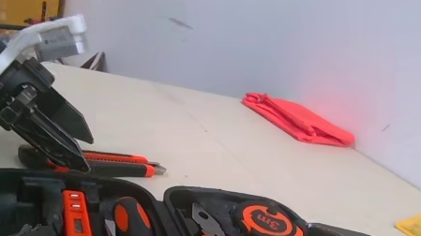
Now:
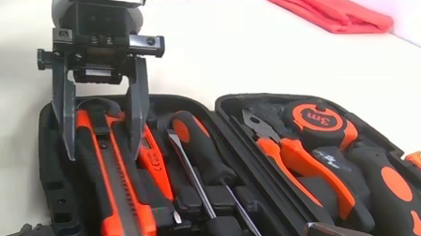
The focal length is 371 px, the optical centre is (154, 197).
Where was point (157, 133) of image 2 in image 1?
[96, 217]
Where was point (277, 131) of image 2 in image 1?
[224, 229]
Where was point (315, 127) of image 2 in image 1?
[263, 230]
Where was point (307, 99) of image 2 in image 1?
[260, 200]
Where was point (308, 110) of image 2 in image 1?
[259, 211]
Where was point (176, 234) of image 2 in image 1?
out of view
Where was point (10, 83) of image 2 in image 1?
out of view
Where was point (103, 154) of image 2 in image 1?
hidden
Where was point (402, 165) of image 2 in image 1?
out of view
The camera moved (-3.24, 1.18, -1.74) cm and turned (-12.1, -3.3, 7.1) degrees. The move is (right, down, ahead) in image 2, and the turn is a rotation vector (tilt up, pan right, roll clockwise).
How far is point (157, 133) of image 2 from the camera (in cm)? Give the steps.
Same point in image 1: (96, 217)
Lens distortion: small
Corrected for the turn = (96, 217) rotated by (12.1, 3.3, -7.1) degrees = (115, 144)
Disparity in x = 115 - 157 = -42 px
Pixels from centre = 115 - 154 = -39 px
Depth = (focal length × move right - pixels from centre × move ahead) / disparity = (371 × (-3.24) - (-39) × (-1.74)) / (-42) = (-1202.04 - 67.86) / (-42) = -1269.9 / (-42) = 30.2 cm
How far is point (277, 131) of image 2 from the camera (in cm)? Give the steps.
Same point in image 1: (224, 229)
Lens distortion: small
Corrected for the turn = (224, 229) rotated by (12.1, 3.3, -7.1) degrees = (246, 140)
Disparity in x = 246 - 277 = -31 px
Pixels from centre = 246 - 154 = 92 px
Depth = (focal length × move right - pixels from centre × move ahead) / disparity = (371 × (-3.24) - 92 × (-1.74)) / (-31) = (-1202.04 - (-160.08)) / (-31) = -1041.96 / (-31) = 33.6 cm
